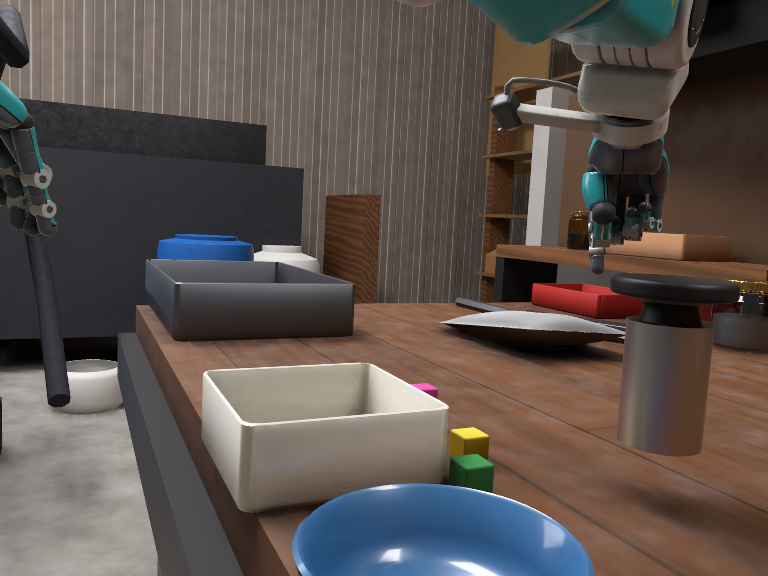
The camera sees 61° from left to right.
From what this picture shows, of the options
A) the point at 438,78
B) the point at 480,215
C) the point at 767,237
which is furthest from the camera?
the point at 438,78

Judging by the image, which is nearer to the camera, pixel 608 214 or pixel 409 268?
pixel 608 214

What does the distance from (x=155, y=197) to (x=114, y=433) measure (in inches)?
65.80

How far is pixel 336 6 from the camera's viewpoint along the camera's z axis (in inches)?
222.93

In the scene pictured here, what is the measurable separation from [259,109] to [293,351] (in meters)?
4.984

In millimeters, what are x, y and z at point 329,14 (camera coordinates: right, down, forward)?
(-470, -2359, 5645)

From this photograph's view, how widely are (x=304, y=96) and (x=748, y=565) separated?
564.8 cm

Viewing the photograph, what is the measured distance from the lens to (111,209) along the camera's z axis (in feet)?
13.104

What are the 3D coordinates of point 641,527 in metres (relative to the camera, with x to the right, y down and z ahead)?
(0.155, 0.144, 0.393)

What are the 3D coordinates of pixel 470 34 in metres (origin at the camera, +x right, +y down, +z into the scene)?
(0.825, -2.418, 6.241)

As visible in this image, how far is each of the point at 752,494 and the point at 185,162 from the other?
4097 millimetres

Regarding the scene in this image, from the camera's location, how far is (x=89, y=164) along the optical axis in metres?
3.915

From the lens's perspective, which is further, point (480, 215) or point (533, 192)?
point (480, 215)

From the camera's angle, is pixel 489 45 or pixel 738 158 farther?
pixel 489 45

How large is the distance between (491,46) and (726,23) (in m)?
4.794

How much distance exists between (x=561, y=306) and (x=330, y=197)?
153.59 inches

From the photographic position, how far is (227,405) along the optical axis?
412mm

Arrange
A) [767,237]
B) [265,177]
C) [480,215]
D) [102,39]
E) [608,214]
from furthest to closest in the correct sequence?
[480,215] > [102,39] > [265,177] > [767,237] > [608,214]

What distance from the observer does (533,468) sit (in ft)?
1.576

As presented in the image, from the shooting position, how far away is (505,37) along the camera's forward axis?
597.2cm

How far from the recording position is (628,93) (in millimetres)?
363

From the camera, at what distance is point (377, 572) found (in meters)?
0.302

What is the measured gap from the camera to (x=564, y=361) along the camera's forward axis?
34.51 inches
